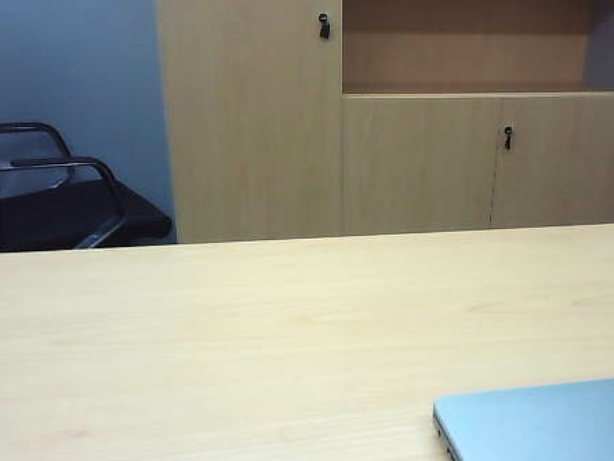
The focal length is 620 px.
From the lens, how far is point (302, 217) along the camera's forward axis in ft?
6.542

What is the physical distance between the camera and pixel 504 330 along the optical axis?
52.3cm

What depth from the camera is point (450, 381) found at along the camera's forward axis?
449mm

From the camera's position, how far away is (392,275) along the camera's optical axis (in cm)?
64.2

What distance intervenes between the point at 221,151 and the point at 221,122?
0.085 m

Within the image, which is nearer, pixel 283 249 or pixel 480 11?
pixel 283 249

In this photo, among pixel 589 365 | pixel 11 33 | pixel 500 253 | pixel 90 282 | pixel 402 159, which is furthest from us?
pixel 11 33

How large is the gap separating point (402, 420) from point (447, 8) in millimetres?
2121

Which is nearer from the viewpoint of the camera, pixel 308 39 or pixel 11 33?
pixel 308 39

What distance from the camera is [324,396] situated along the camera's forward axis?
437 mm

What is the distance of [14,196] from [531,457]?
216.9 cm

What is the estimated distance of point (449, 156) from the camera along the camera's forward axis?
6.506 ft

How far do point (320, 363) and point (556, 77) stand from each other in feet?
7.400

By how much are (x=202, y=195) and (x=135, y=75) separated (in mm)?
627

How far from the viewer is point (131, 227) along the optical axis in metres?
1.882

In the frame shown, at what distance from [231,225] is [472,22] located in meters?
1.168

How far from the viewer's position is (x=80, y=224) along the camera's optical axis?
6.241 feet

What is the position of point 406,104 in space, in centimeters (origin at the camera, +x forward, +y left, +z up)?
(191.2, -30.4, 38.6)

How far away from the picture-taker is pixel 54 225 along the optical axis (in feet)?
6.216

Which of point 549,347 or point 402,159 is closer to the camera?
point 549,347

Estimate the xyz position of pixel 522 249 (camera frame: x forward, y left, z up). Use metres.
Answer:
(0.714, -0.251, -0.021)

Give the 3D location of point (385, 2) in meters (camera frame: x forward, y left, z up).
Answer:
(2.233, -0.279, 0.805)

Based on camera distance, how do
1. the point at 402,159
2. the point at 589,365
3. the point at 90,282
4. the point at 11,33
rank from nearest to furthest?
the point at 589,365
the point at 90,282
the point at 402,159
the point at 11,33
